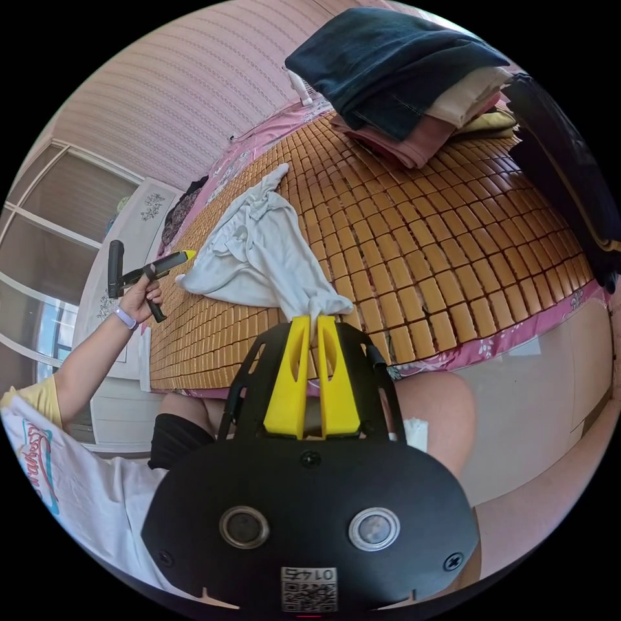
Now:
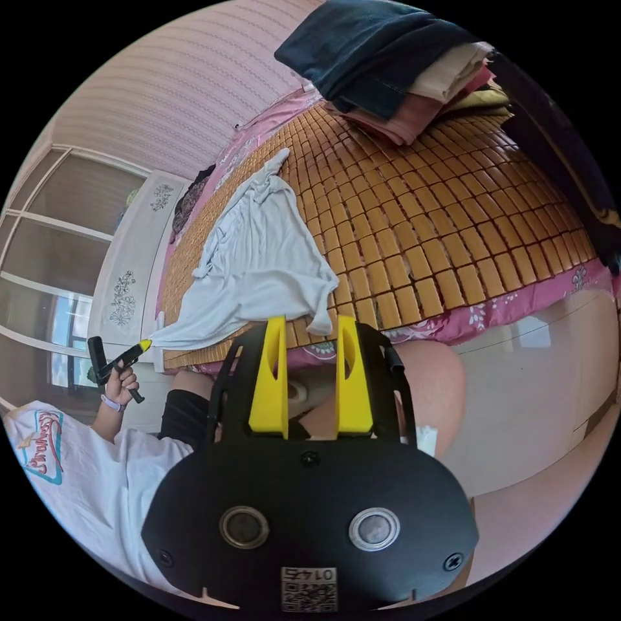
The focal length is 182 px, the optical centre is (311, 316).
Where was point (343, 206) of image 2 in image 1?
[350, 229]
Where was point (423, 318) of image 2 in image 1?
[437, 352]
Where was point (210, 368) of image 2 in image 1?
[201, 393]
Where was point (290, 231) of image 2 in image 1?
[292, 253]
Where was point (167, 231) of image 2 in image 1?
[156, 242]
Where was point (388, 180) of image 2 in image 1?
[397, 204]
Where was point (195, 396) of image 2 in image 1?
[186, 421]
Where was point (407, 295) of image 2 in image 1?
[421, 329]
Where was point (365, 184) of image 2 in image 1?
[374, 207]
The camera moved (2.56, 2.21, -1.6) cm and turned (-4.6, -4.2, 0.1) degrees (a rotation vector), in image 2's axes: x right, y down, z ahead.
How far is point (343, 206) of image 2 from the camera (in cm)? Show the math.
In image 1: (350, 229)
Lens distortion: too large to triangulate
Depth by eye ≈ 24.4 cm
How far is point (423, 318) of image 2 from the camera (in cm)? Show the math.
In image 1: (437, 352)
Lens distortion: too large to triangulate
Depth by eye ≈ 16.8 cm
